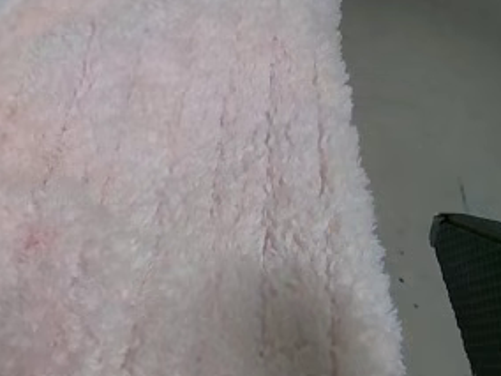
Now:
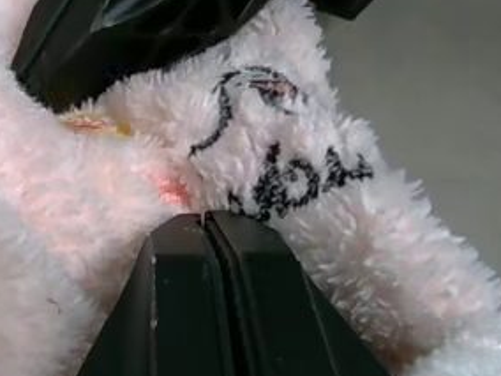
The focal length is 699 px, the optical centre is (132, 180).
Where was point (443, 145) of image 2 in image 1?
[389, 93]
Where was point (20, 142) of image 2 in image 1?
[116, 25]
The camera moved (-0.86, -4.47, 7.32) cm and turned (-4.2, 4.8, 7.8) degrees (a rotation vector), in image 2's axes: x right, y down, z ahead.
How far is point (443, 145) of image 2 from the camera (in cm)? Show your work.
In image 1: (389, 93)
Lens distortion: small
Corrected for the turn = (389, 93) rotated by (4.2, -4.8, -7.8) degrees = (310, 14)
Shift in x = 310 − 443 = -133 px
Pixels from centre = 310 − 132 = 178 px
Depth = (focal length × move right − pixels from centre × move ahead) / shift = (699 × (-0.86) − 178 × 7.32) / (-133) = (-601.14 − 1302.96) / (-133) = -1904.1 / (-133) = 14.3 cm
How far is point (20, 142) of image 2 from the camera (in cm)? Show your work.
In image 1: (116, 25)
Lens distortion: small
Corrected for the turn = (116, 25) rotated by (4.2, -4.8, -7.8) degrees = (31, -23)
Shift in y = -23 − 142 = -165 px
Pixels from centre = -23 − 180 = -203 px
Depth = (focal length × move down − pixels from centre × move ahead) / shift = (699 × (-4.47) − (-203) × 7.32) / (-165) = (-3124.53 − (-1485.96)) / (-165) = -1638.57 / (-165) = 9.9 cm
